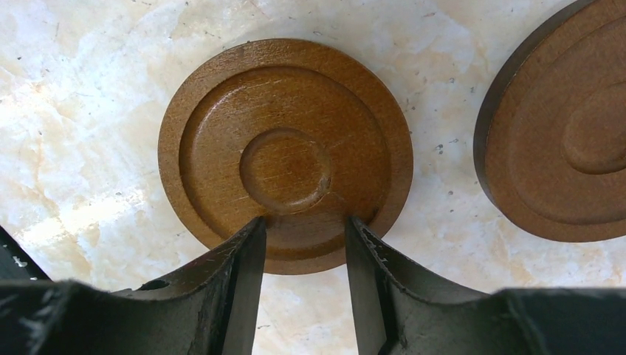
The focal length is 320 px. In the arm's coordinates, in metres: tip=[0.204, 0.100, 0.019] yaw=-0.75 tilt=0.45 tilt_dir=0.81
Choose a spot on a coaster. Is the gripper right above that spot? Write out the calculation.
Coaster: at (286, 148)
Going straight down, the gripper lands at: (304, 217)
Gap right in the picture ≈ -0.009 m
Gap up in the picture ≈ 0.034 m
Picture right, in the arm's axes = (cos(yaw), sin(yaw)) = (cos(-0.75), sin(-0.75)) = (0.732, -0.682)
Picture up, in the arm's axes = (-sin(yaw), cos(yaw)) = (0.682, 0.732)
Move = gap right × picture right + gap up × picture up = -0.009 × (0.732, -0.682) + 0.034 × (0.682, 0.732) = (0.017, 0.031) m
Target = tip + move = (0.204, 0.100) + (0.017, 0.031) = (0.221, 0.131) m
Distance to move = √(0.017² + 0.031²) = 0.035 m
Lined up (within 0.02 m)? 0.035 ≥ 0.02, so no
